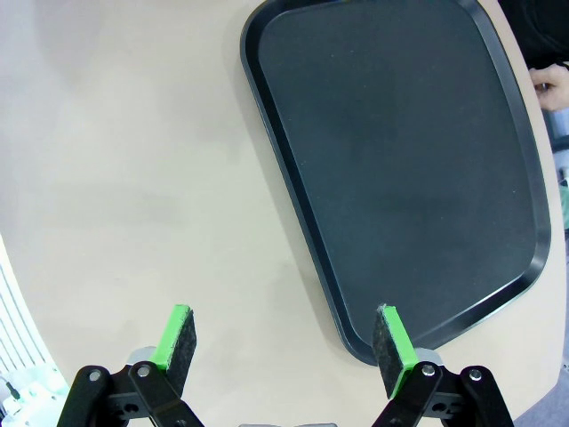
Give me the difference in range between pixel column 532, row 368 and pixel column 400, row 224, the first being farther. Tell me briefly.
Roughly 46 mm.
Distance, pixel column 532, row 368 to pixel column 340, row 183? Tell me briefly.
About 377 mm, straight-line.
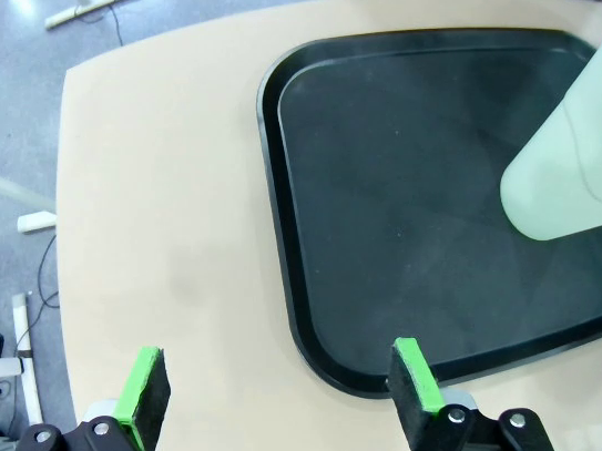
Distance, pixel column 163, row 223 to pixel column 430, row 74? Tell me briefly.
About 241 mm, straight-line.
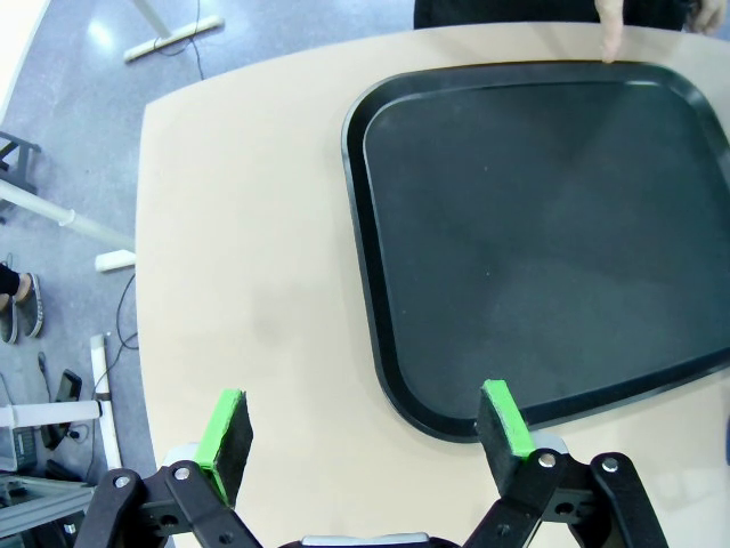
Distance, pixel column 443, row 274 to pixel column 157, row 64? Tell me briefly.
About 1763 mm, straight-line.
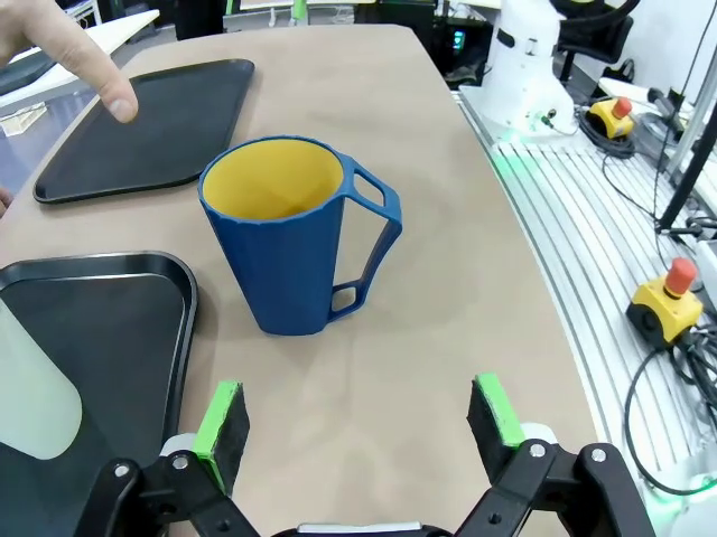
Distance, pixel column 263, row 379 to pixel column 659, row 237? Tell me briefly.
About 668 mm, straight-line.
